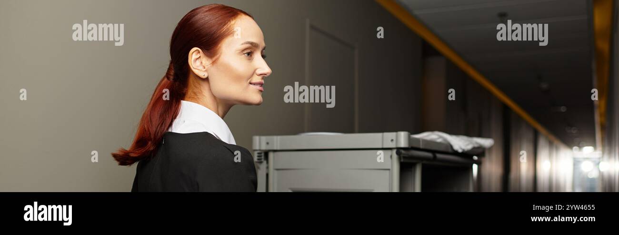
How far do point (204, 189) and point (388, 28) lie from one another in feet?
10.7

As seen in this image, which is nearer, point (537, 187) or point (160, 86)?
point (160, 86)

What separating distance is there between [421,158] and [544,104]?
816cm

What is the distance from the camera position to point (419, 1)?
12.9ft

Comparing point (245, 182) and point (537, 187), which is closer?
point (245, 182)

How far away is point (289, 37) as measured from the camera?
2809mm

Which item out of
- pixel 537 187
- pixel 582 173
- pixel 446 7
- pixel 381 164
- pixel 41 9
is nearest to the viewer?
pixel 41 9

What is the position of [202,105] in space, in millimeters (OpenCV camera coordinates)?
(-236, -27, 1233)

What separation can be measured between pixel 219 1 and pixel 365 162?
2.91 ft

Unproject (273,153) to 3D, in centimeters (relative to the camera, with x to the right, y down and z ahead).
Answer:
(-14, 14, 225)

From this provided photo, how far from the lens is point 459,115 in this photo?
602 cm

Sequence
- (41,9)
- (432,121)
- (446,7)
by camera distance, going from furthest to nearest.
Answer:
(432,121)
(446,7)
(41,9)

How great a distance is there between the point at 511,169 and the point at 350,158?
293 inches

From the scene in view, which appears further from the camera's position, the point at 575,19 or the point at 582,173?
the point at 582,173

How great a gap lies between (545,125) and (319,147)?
1121 cm

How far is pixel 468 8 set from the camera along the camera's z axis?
161 inches

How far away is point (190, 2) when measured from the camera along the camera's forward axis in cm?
215

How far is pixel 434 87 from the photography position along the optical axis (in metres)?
5.32

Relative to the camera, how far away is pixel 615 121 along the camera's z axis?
435 cm

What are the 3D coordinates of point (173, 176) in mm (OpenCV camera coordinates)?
(-265, 114, 1089)

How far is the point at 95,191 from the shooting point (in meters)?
1.74

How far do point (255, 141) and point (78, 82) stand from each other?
2.53 ft

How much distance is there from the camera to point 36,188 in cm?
156
